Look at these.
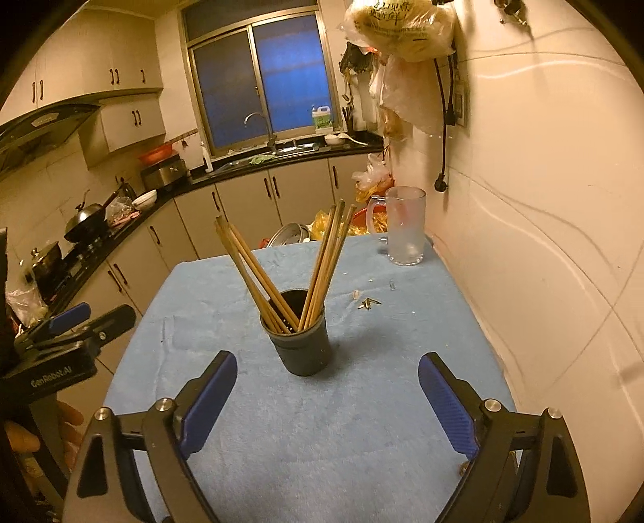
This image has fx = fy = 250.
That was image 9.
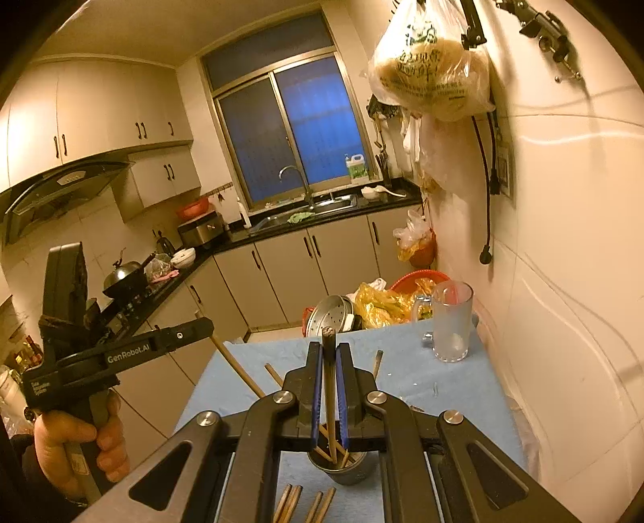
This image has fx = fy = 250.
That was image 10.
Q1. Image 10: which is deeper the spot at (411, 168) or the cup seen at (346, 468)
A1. The spot at (411, 168)

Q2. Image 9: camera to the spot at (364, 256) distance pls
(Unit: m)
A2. 0.538 metres

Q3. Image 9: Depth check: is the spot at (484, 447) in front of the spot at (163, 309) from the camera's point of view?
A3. Yes

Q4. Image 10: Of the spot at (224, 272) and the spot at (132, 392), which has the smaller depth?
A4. The spot at (132, 392)

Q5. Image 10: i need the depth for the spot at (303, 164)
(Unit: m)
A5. 1.853 metres

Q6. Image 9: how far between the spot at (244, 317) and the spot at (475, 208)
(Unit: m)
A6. 0.560 metres

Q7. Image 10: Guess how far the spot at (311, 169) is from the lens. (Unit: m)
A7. 1.871 metres

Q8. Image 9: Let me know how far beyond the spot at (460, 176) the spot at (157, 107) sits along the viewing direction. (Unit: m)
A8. 0.794 metres

